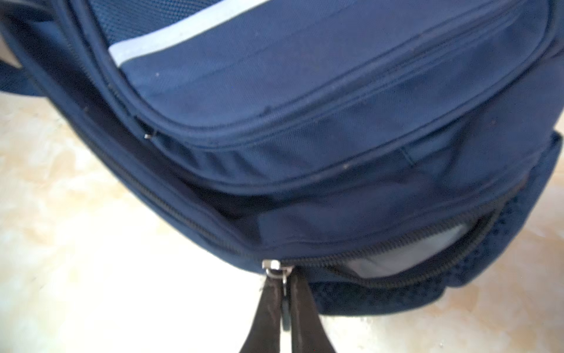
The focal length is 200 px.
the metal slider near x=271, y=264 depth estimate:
9 centimeters
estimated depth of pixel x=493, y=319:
12 centimeters
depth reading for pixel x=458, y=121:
10 centimeters
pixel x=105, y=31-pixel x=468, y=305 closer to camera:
Pixel x=105, y=31
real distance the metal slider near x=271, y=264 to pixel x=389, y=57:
10 centimeters
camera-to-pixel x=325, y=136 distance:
9 centimeters
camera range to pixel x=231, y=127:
8 centimeters
